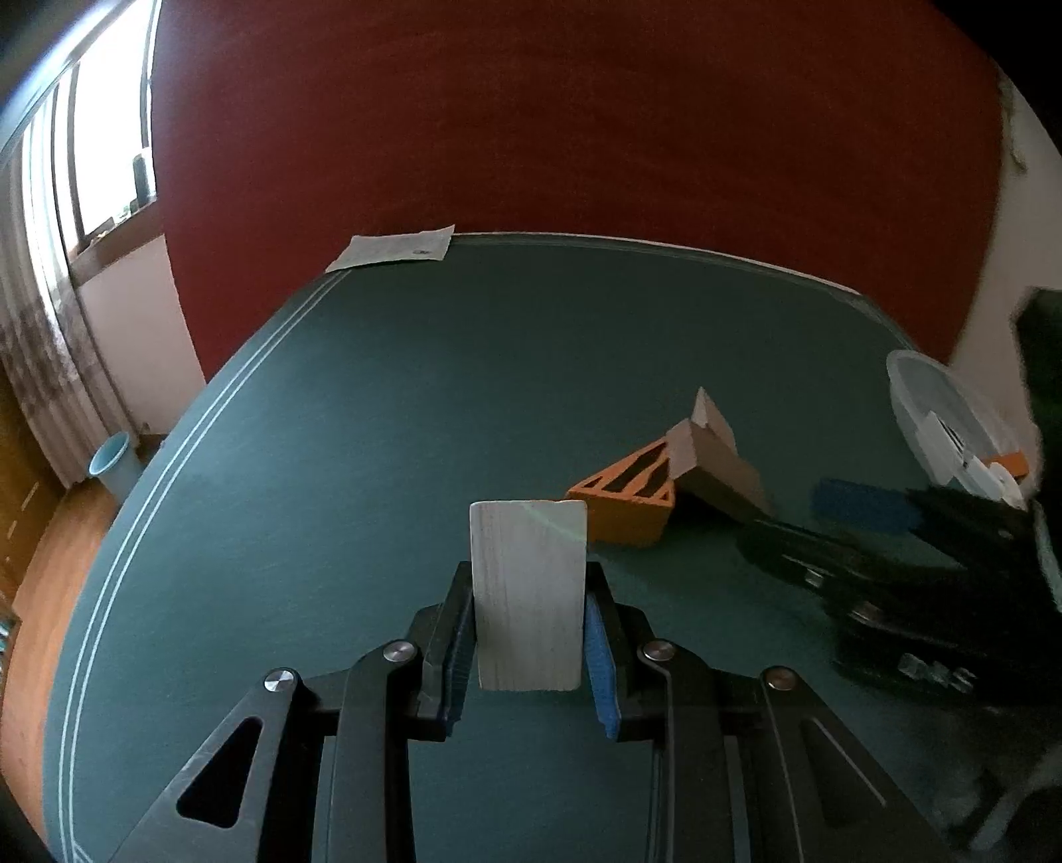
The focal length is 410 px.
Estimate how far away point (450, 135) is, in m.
0.40
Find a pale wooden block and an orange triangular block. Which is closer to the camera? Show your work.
Pale wooden block: at (529, 594), depth ≈ 10.3 cm
Orange triangular block: at (628, 495), depth ≈ 15.2 cm
Depths: 10.3 < 15.2
Closer to the camera: pale wooden block
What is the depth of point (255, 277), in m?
0.50
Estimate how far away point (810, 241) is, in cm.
46.1
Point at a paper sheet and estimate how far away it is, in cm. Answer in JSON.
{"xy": [397, 249], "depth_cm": 41.0}
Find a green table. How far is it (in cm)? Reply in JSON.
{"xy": [397, 412], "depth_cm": 22.3}
